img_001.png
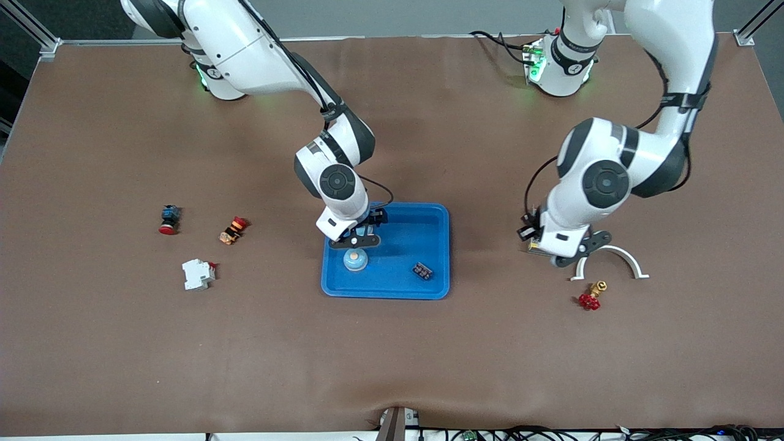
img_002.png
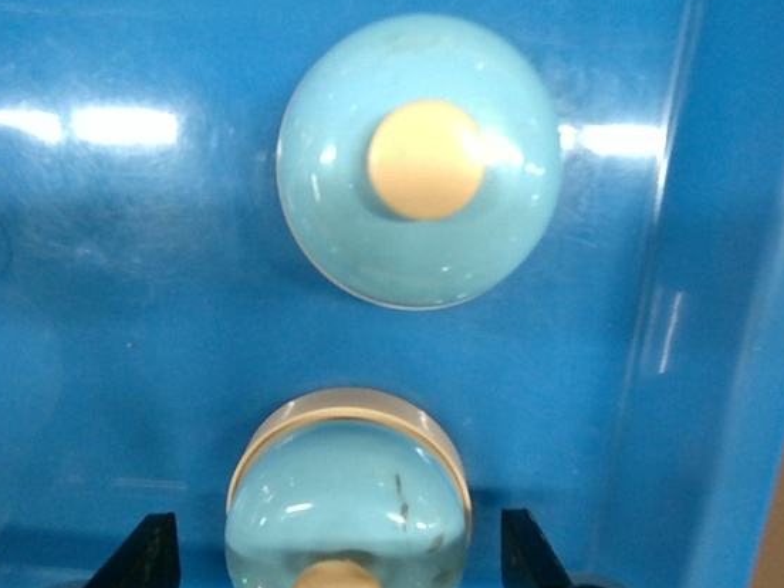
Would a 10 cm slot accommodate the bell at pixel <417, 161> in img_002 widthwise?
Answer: Yes.
